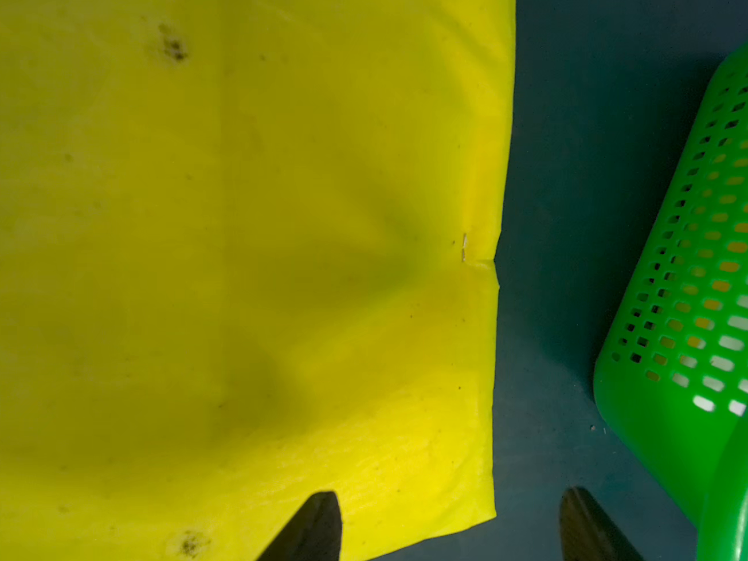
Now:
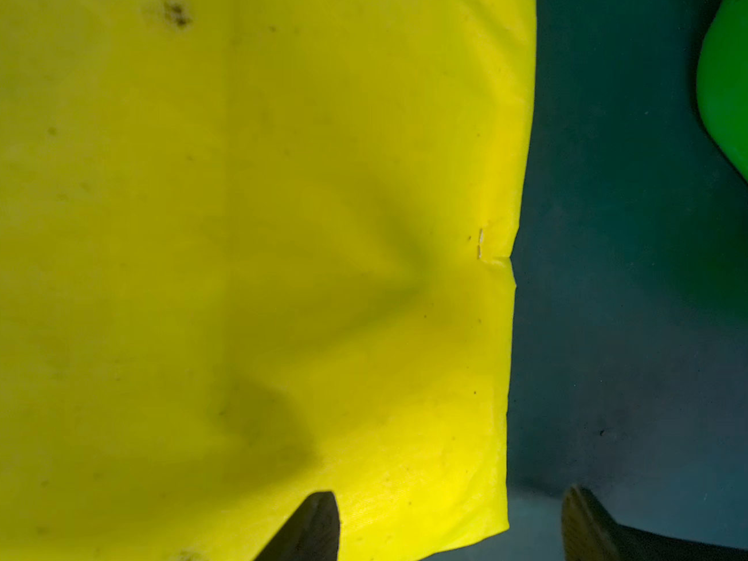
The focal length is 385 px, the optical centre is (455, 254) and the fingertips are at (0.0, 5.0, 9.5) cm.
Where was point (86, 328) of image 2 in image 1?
[99, 327]
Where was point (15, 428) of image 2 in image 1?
[38, 415]
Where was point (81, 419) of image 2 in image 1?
[96, 408]
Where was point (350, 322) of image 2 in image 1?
[338, 321]
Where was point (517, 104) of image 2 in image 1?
[496, 117]
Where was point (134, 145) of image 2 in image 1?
[140, 163]
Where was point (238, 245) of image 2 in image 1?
[236, 251]
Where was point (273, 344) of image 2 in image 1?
[266, 341]
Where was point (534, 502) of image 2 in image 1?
[522, 493]
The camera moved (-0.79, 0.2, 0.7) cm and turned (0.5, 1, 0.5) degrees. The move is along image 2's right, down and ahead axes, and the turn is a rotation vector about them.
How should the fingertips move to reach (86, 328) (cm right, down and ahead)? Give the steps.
Same point in image 1: (99, 327)
Lens distortion: small
With the camera's turn undone = (99, 327) rotated by (-0.5, -1, -0.5) degrees = (86, 335)
Shift in y = 335 - 328 = 7 px, too small to triangulate
Depth by eye ~ 8.4 cm
Right of the camera = (x - centre x) * depth / focal length = (86 - 455) * 8.4 / 385 = -8.1 cm
Down from the camera = (y - centre y) * depth / focal length = (328 - 254) * 8.4 / 385 = 1.6 cm
From the fingertips = (right, down, depth) - fingertips = (-8.1, 1.6, 8.4) - (0.0, 5.0, 9.5) = (-8.1, -3.4, -1.1) cm
Would the fingertips close on that exact spot? no
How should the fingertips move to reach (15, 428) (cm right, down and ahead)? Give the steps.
Same point in image 1: (38, 415)
Lens distortion: small
With the camera's turn undone = (38, 415) rotated by (-0.5, -1, -0.5) degrees = (23, 426)
Shift in x = 23 - 15 = 8 px, too small to triangulate
Depth by eye ~ 8.2 cm
Right of the camera ~ -9.4 cm
Down from the camera ~ 3.5 cm
From the fingertips = (right, down, depth) - fingertips = (-9.4, 3.5, 8.2) - (0.0, 5.0, 9.5) = (-9.4, -1.5, -1.3) cm
Would the fingertips close on that exact spot? no
